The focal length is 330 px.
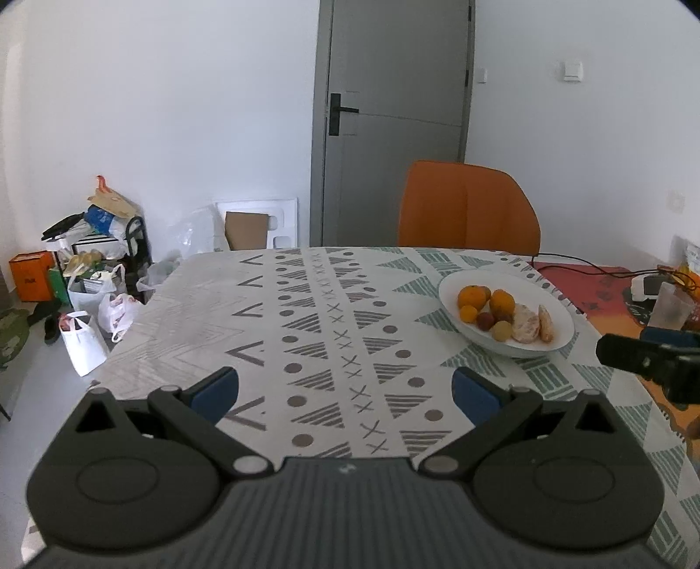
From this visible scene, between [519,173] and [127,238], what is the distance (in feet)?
6.481

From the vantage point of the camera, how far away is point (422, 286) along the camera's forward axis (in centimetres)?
50.2

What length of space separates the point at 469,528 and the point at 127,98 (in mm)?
2058

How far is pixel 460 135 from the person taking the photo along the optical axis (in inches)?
65.00

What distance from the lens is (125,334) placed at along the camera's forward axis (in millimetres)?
354

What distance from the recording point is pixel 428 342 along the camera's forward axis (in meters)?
0.383

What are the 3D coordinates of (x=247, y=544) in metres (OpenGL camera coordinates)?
(-0.016, -0.039, -0.038)

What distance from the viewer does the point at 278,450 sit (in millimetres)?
248

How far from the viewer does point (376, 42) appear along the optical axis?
133.6 centimetres

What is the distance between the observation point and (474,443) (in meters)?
0.066

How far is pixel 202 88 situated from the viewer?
52.57 inches

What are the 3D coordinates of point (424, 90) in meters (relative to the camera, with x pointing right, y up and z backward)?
(0.423, 1.109, -1.503)

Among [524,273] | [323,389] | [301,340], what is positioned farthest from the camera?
[524,273]

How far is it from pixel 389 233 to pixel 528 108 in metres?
1.065

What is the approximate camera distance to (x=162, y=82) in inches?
49.74

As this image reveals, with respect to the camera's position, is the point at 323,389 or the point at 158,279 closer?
the point at 323,389

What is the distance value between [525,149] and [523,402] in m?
1.478

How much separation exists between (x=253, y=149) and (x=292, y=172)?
250 mm

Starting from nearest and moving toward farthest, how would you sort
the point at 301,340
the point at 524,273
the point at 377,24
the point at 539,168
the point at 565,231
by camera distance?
the point at 301,340, the point at 524,273, the point at 565,231, the point at 539,168, the point at 377,24

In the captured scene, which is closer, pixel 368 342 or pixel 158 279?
pixel 368 342

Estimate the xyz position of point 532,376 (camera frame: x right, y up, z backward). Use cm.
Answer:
(22.1, -10.0, -33.5)

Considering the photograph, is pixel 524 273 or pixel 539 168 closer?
pixel 524 273

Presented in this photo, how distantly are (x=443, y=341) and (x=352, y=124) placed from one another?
1506 millimetres
